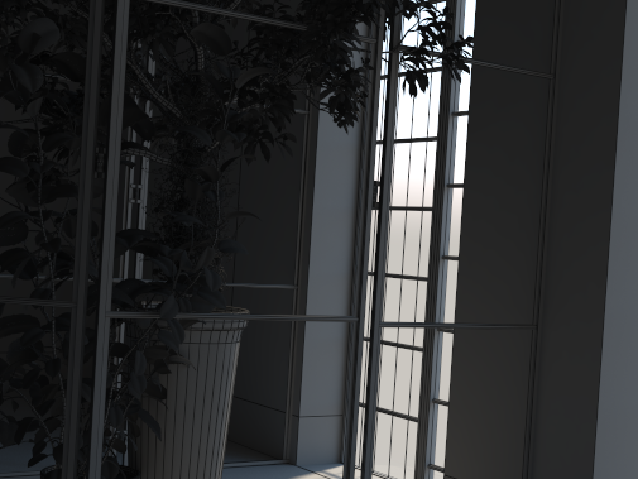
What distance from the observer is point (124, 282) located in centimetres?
497

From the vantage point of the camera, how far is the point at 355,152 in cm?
729

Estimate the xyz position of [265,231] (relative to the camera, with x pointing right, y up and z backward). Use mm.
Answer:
(-358, 50, -7612)

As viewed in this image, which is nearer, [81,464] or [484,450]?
[81,464]

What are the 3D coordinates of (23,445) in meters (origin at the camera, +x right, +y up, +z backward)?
(-1.90, -1.33, -7.26)

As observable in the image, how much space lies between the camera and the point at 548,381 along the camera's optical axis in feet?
16.3

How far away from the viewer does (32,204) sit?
4792mm

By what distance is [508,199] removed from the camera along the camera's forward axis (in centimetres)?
528

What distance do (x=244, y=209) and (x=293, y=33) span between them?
11.0 feet

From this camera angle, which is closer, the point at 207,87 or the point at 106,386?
the point at 106,386

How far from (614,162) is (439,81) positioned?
213 centimetres

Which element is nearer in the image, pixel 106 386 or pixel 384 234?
pixel 106 386

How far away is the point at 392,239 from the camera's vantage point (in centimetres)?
701

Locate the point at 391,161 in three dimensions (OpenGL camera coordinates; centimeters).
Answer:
(29, 32, -457)

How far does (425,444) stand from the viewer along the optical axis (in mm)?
6556

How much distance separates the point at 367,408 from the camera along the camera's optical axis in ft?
14.9

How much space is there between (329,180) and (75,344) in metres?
3.49

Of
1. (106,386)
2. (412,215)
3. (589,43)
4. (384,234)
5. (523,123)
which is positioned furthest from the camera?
(412,215)

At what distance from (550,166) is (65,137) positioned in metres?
2.19

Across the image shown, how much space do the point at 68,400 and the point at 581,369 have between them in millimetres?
2204

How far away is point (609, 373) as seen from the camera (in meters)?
4.76

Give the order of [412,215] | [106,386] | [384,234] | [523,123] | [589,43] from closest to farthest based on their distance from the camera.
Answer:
1. [106,386]
2. [384,234]
3. [589,43]
4. [523,123]
5. [412,215]

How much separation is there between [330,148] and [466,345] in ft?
7.01
